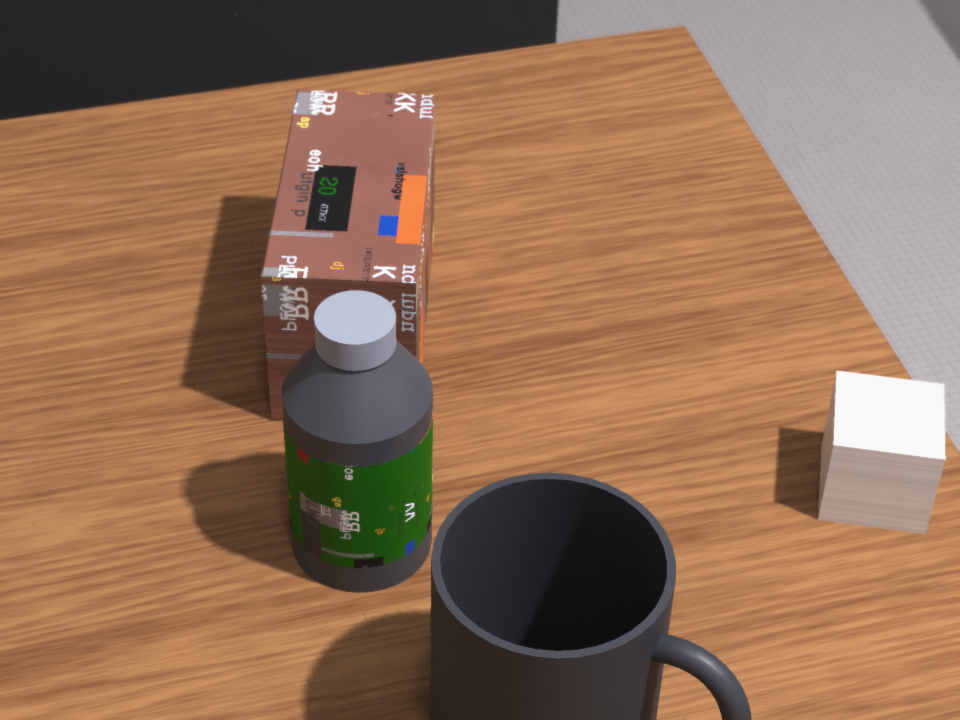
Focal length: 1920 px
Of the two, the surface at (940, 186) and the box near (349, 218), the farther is the surface at (940, 186).
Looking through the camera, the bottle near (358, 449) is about 0.71m away.
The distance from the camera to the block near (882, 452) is 0.77m.
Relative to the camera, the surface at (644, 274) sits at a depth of 0.91m.
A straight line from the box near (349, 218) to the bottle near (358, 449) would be 0.13m long.
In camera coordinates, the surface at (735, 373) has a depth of 0.86m.
